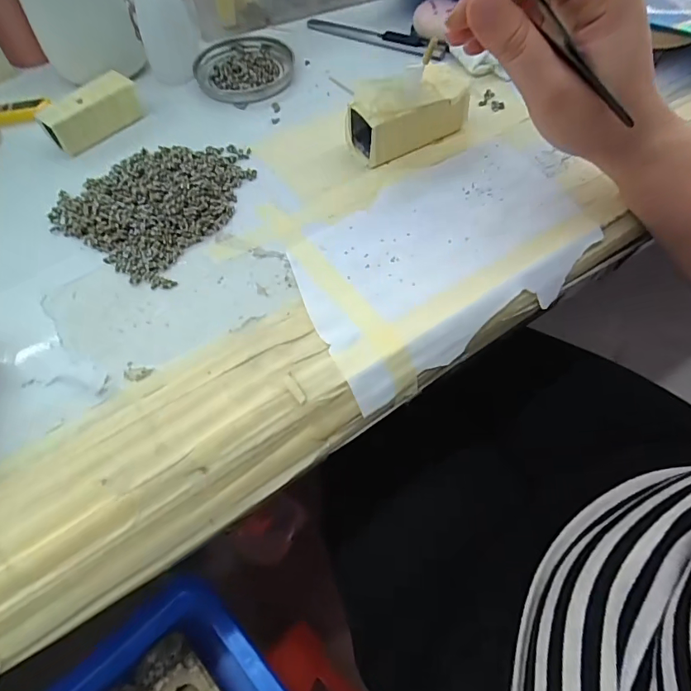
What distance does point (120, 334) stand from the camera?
0.834ft

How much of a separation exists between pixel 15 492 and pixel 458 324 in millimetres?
225

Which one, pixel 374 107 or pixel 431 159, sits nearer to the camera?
pixel 374 107

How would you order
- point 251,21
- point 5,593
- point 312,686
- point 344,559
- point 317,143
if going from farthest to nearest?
point 312,686
point 251,21
point 344,559
point 317,143
point 5,593

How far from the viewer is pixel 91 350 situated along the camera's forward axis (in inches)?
9.80

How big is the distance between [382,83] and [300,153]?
7.1 cm

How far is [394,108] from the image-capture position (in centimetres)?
29.6

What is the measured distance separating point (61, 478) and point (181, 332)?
88mm

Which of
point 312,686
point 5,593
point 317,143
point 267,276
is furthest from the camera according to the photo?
point 312,686

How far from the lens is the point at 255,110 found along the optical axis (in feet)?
1.162

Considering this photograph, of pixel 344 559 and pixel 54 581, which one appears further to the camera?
pixel 344 559

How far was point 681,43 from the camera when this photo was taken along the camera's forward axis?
37.1cm

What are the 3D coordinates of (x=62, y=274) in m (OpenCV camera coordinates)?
(-0.167, -0.042, 0.276)

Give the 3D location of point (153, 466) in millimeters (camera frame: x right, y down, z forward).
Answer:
(-86, 54, 210)

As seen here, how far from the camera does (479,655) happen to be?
323 millimetres

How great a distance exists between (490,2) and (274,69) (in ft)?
0.718

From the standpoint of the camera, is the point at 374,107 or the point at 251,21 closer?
the point at 374,107

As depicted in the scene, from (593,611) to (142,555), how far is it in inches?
8.64

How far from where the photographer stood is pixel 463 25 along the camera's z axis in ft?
0.734

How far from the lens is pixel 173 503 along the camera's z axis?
207 millimetres

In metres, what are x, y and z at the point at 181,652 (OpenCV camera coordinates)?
(-0.143, 0.268, 0.410)

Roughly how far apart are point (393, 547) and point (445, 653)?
0.076 meters

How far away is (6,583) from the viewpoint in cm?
19.0
